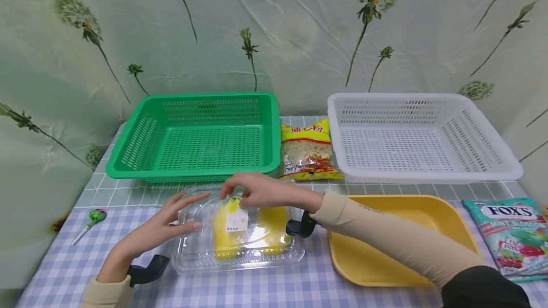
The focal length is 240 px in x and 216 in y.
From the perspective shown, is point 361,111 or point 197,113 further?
point 197,113

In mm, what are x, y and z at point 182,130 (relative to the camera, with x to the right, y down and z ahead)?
(-256, -74, 666)

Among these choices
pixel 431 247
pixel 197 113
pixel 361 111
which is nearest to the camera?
pixel 431 247

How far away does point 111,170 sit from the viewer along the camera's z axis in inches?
18.85

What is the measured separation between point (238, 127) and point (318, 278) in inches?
17.40

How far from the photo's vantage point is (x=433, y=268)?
11.49 inches

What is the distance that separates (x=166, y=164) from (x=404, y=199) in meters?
0.537

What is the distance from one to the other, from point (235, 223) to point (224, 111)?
429mm

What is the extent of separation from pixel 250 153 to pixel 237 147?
4.1 centimetres

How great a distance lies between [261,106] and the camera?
0.625m

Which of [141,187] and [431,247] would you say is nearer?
[431,247]

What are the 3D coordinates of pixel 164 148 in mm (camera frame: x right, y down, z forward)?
(-284, -17, 624)

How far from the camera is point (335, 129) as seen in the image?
53.8 centimetres

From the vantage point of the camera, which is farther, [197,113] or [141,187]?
[197,113]

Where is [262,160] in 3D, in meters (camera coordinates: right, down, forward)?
(-0.028, 0.017, 0.594)

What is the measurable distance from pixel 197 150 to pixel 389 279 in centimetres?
51.1

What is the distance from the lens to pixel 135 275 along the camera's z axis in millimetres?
369

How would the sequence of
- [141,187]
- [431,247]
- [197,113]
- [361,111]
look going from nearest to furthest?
[431,247] → [141,187] → [361,111] → [197,113]

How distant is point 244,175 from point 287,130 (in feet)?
0.823

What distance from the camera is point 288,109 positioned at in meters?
0.716

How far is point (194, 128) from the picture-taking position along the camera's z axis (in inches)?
26.48

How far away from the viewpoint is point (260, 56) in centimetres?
55.5

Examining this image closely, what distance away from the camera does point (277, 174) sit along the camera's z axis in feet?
1.857
